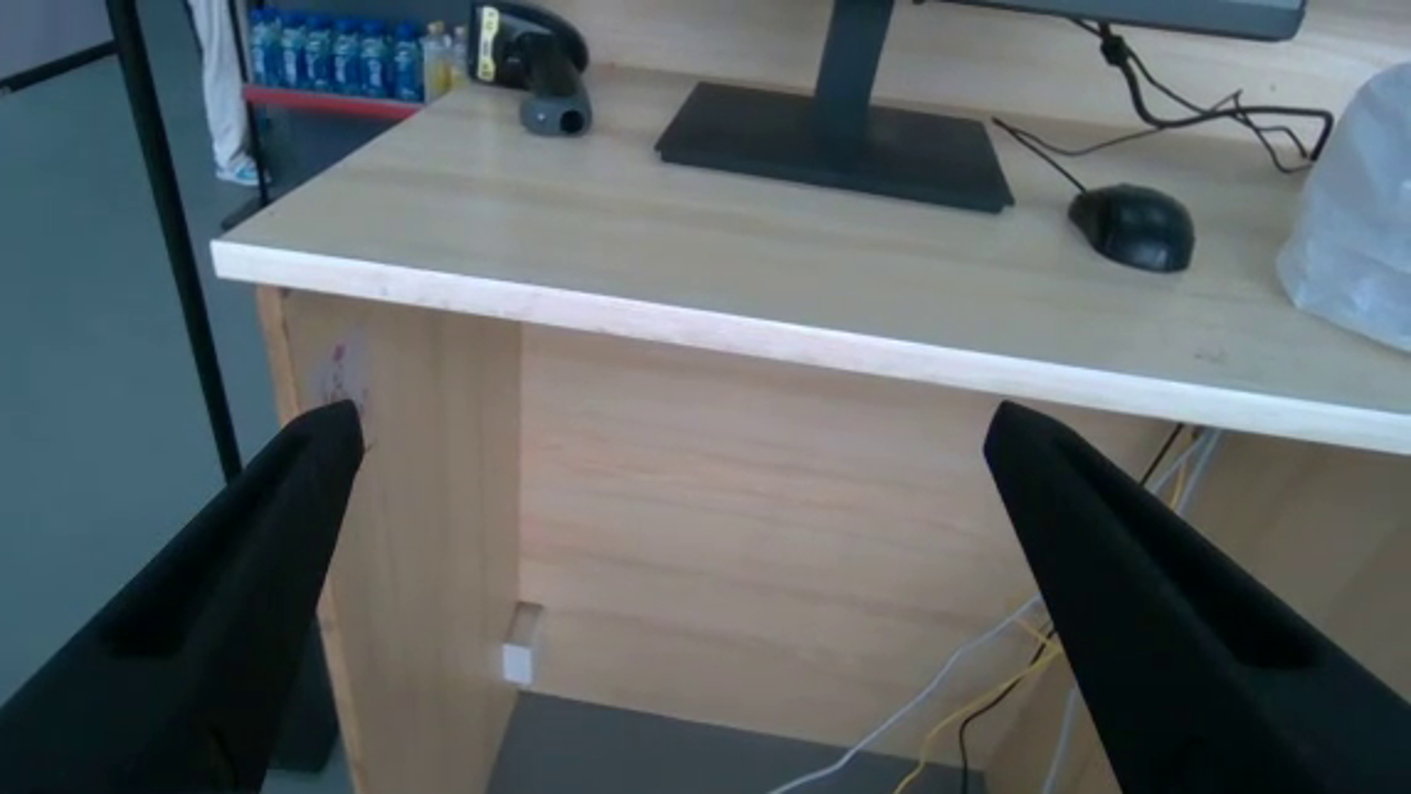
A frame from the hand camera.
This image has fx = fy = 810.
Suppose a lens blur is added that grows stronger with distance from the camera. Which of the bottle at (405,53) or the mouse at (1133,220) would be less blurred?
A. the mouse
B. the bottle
A. the mouse
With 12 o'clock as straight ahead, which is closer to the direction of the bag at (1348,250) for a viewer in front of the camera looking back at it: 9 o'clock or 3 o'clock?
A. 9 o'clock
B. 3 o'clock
A. 9 o'clock
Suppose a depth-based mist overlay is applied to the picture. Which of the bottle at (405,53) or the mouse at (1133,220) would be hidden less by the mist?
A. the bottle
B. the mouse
B. the mouse
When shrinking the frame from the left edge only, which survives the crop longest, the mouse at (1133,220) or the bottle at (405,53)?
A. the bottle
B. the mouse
B. the mouse
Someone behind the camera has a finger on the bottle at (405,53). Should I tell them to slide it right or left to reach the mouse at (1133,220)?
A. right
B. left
A. right
